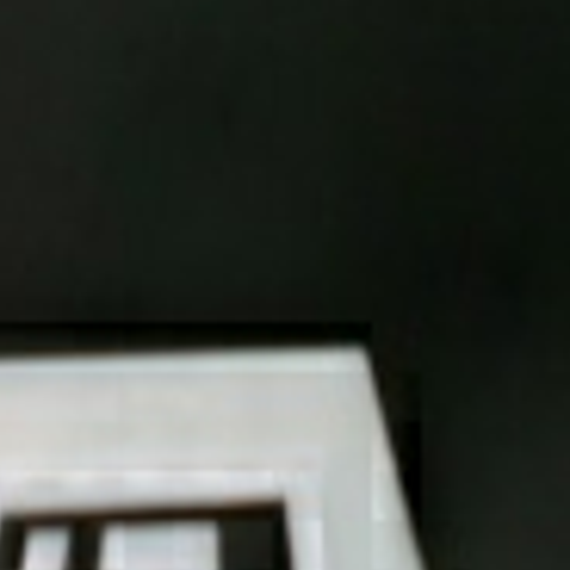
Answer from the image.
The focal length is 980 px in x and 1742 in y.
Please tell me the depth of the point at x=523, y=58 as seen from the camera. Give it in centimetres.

About 8.7 centimetres from the camera.

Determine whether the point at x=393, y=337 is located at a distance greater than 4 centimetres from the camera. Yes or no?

yes

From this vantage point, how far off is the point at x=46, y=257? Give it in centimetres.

The depth is 8.7 centimetres.

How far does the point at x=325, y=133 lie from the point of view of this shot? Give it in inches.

The camera is 3.4 inches from the point at x=325, y=133.

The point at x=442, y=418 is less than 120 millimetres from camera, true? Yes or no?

yes

